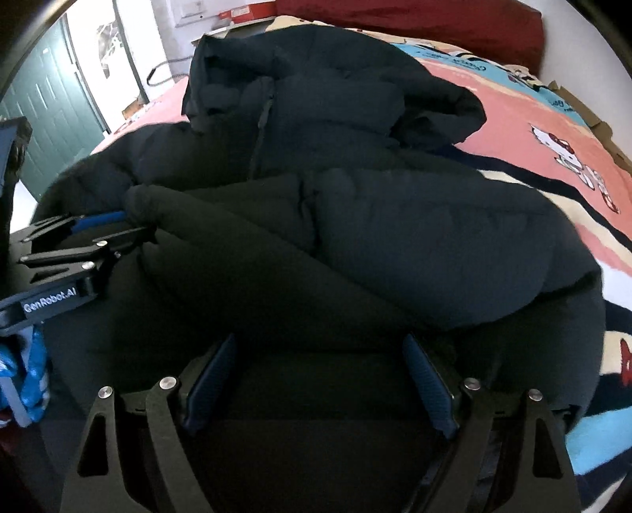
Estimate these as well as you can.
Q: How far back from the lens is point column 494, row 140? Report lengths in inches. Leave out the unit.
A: 10
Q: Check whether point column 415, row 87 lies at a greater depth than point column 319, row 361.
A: yes
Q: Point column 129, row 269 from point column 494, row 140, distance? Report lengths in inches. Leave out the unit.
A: 17
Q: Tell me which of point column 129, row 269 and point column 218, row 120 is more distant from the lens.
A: point column 218, row 120
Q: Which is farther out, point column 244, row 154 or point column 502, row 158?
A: point column 502, row 158
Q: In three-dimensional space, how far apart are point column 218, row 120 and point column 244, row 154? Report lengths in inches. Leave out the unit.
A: 2
